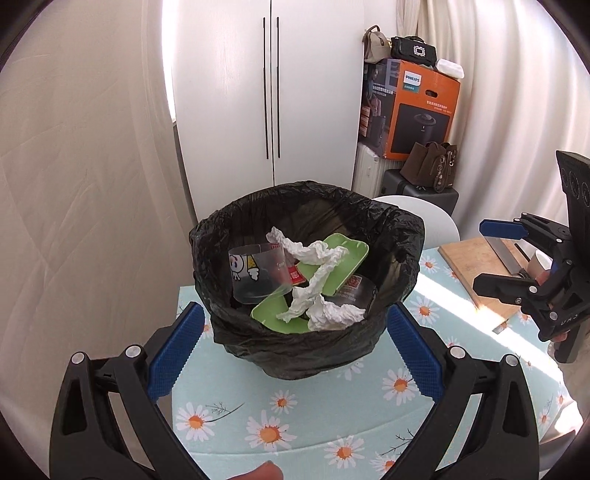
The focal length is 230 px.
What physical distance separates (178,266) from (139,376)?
93.3 cm

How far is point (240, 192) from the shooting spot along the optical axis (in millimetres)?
1285

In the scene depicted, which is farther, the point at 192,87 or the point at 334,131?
the point at 334,131

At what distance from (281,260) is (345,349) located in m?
0.137

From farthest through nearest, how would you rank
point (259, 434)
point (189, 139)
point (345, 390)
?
point (189, 139)
point (345, 390)
point (259, 434)

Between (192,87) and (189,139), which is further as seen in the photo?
(189,139)

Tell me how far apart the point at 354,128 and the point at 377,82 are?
32.0cm

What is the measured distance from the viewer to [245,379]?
282 millimetres

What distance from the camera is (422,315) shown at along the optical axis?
1.177ft

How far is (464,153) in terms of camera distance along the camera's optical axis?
89.6 cm

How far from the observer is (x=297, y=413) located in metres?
0.245

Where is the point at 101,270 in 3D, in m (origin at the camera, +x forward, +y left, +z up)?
(0.375, 0.439, -0.069)

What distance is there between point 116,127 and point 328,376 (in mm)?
762

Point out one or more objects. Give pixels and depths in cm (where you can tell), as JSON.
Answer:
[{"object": "daisy-print counter", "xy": [277, 425], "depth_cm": 23.0}, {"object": "green tray", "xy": [350, 251], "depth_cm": 30.6}, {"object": "clear plastic cup", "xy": [254, 270]}, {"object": "black-lined bin", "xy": [398, 236], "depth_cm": 24.1}, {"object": "cleaver", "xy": [502, 251]}]

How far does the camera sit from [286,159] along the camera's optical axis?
121.0 cm

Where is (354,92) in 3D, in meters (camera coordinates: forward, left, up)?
(1.016, -0.325, 0.803)

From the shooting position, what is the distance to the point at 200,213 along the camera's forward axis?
130.9cm

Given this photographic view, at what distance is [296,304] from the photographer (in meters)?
0.274
